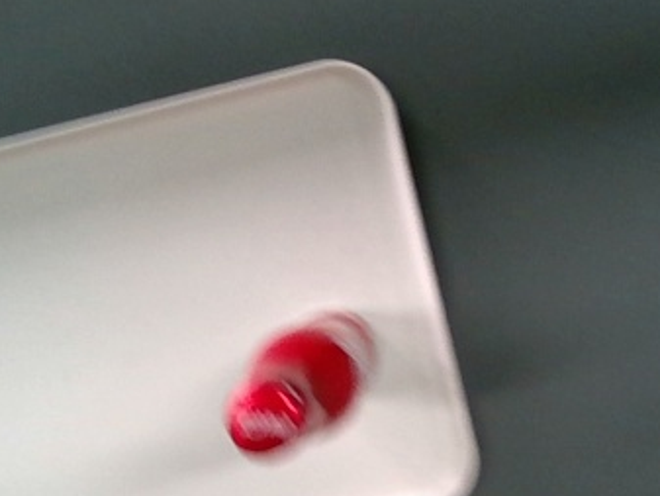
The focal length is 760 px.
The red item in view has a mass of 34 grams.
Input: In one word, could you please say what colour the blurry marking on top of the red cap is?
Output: White
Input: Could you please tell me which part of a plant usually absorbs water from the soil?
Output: The roots
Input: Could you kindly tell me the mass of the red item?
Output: 34 grams
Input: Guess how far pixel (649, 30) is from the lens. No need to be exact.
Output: The camera is 400 mm from pixel (649, 30).
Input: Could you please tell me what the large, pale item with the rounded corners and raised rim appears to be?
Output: It appears to be a white tray.
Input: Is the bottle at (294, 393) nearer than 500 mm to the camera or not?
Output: Yes.
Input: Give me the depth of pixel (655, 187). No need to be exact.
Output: It's 400 mm away.
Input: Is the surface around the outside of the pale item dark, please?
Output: Yes, it is.
